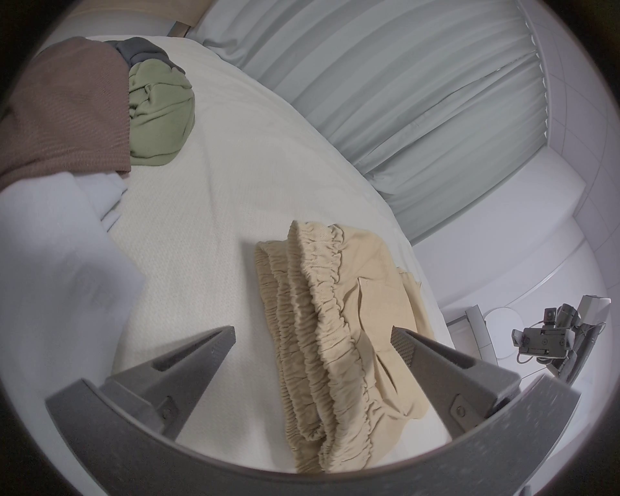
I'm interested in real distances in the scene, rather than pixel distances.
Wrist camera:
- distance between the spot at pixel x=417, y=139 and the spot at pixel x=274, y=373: 152.6 centimeters
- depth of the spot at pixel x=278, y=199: 18.3 centimeters
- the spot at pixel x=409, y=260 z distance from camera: 65.0 centimeters
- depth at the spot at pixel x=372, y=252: 15.3 centimeters
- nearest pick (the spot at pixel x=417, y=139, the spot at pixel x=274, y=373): The spot at pixel x=274, y=373
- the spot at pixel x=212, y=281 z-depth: 9.1 centimeters
